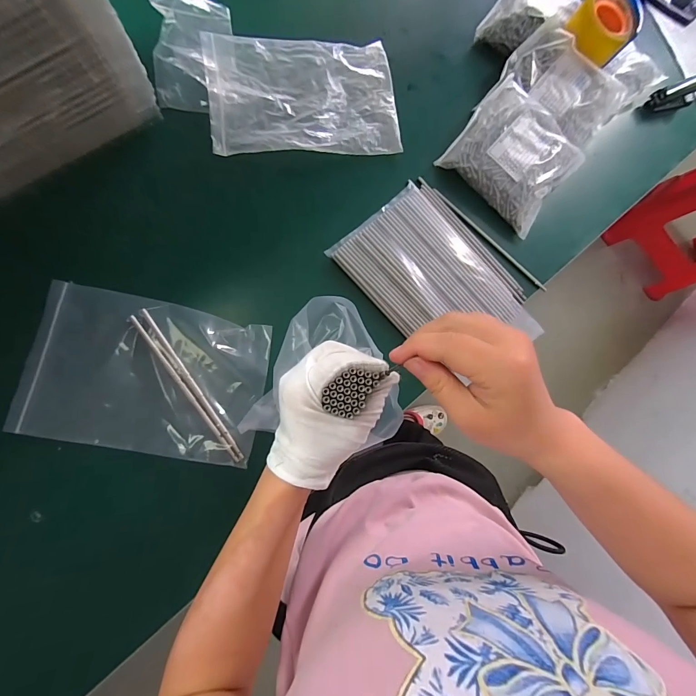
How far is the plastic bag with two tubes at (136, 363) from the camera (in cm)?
47.4
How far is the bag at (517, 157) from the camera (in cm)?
58.7
